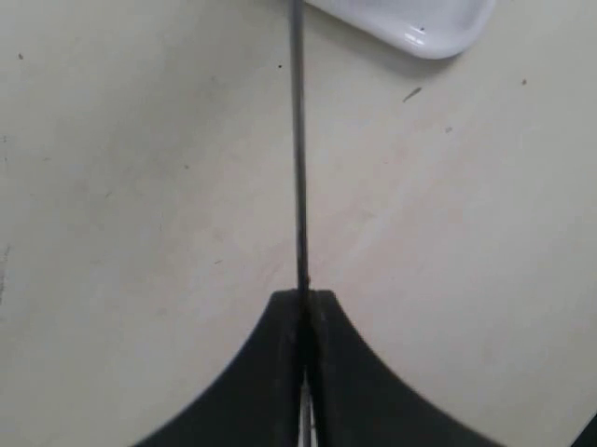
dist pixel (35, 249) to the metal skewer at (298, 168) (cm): 17
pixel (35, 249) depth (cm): 29
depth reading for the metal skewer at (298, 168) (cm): 29
